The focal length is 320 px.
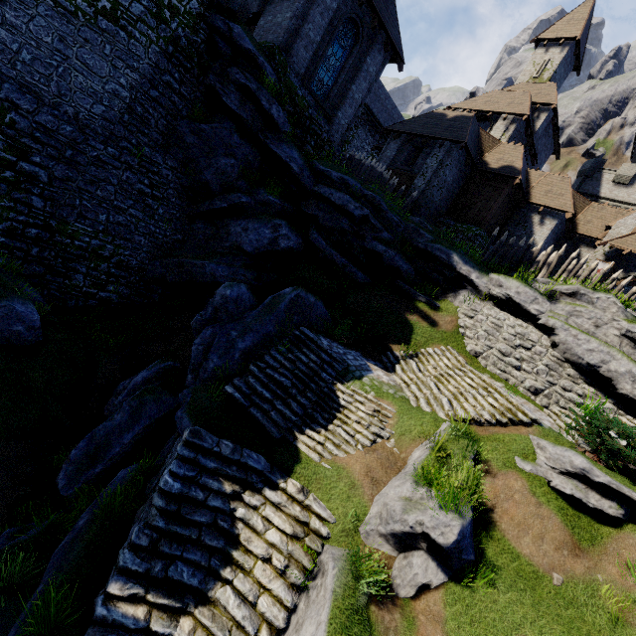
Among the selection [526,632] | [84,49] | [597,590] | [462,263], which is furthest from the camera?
[462,263]

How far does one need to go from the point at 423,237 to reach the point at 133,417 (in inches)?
602

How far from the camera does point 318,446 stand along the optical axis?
8.83 m

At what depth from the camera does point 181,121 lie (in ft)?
43.4

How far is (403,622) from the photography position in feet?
19.8

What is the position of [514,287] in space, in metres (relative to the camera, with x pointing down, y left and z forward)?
(-1.42, -9.18, 14.88)

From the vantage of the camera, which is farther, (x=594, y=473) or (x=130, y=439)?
(x=130, y=439)

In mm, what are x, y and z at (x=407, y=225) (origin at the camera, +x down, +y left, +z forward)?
(-5058, -4896, 17312)

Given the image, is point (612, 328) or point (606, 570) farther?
point (612, 328)

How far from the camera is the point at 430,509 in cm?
636

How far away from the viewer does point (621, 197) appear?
31203 mm

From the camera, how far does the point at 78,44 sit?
34.9 feet

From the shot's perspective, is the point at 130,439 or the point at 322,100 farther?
the point at 322,100

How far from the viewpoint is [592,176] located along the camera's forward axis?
33000 mm

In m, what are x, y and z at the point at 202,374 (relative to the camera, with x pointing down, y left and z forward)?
(1.81, 3.72, 10.23)

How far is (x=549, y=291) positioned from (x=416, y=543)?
42.6ft

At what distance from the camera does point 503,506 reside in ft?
25.6

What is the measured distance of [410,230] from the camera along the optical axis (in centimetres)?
1711

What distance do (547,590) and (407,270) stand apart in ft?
42.3

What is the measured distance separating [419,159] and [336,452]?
2127cm

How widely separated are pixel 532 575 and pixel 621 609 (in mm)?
1558

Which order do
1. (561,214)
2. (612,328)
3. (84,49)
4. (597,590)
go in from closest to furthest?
(597,590)
(84,49)
(612,328)
(561,214)

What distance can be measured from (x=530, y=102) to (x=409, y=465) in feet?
98.3
